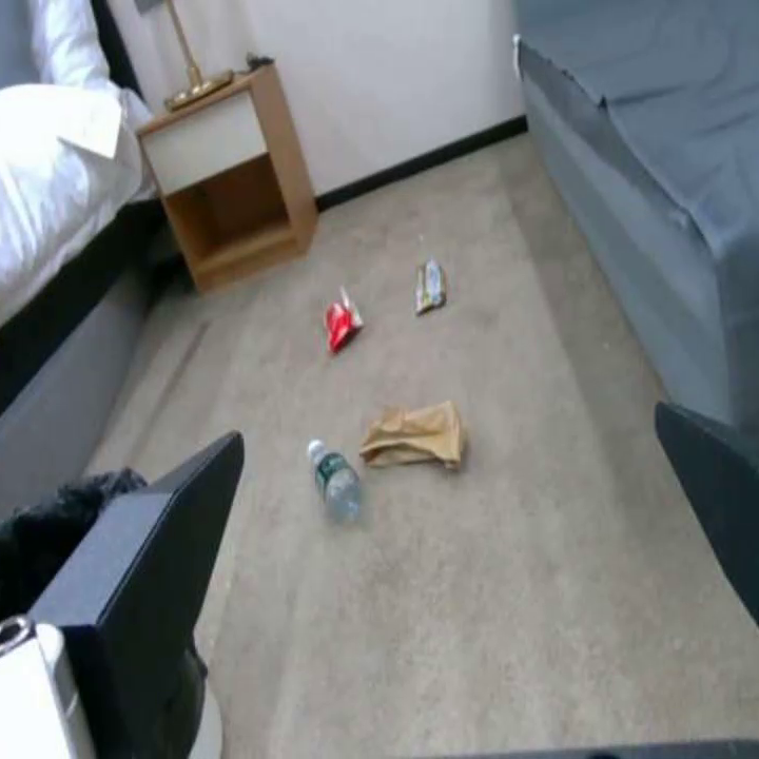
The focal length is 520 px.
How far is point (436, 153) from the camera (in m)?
1.93
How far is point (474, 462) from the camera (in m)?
0.83
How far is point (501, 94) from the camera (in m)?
1.85
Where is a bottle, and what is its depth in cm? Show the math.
Pixel: (334, 483)
Endpoints: (316, 486), (358, 472)
Apparent size = sqrt((358 - 316)**2 + (486 - 472)**2) = 44 px
Real size ~ 6.8 cm
Distance from the camera = focal length * real size / apparent size = 520 * 6.8 / 44 = 80.4 cm
